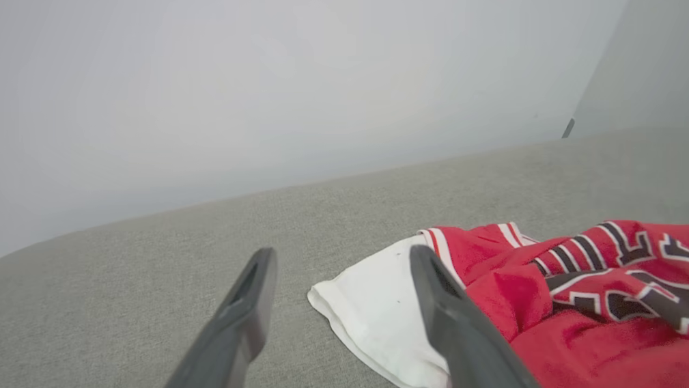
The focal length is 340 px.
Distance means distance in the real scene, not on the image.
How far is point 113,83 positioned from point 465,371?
0.48 metres

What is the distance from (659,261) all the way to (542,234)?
140mm

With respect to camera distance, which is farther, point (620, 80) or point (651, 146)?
point (620, 80)

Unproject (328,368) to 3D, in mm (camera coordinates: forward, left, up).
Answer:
(236, 12, -126)

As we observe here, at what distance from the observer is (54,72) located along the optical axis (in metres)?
0.37

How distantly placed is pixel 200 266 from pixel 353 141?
326 mm

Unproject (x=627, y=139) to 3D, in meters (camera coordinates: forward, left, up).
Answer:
(0.529, -0.459, 0.088)

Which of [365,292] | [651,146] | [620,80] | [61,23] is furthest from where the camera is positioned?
[620,80]

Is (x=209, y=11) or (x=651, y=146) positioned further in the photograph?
(x=651, y=146)

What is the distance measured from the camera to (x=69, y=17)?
1.136 feet

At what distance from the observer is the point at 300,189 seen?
410mm

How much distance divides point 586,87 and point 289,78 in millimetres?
602

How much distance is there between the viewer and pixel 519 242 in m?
0.32

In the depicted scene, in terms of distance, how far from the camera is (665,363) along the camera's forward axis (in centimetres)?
16.0

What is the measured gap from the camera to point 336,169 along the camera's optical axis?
0.58 meters

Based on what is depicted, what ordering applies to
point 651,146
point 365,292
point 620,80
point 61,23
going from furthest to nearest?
point 620,80 → point 651,146 → point 61,23 → point 365,292

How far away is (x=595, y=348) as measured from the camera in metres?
0.18

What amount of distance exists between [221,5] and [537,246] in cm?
41.4

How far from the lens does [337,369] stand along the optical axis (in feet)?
0.77

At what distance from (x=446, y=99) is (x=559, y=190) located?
0.24 metres

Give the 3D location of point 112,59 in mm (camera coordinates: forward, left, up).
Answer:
(382, 268, 156)

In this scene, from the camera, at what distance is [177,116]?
0.44 m

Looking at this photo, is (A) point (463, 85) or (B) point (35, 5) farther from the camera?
(A) point (463, 85)
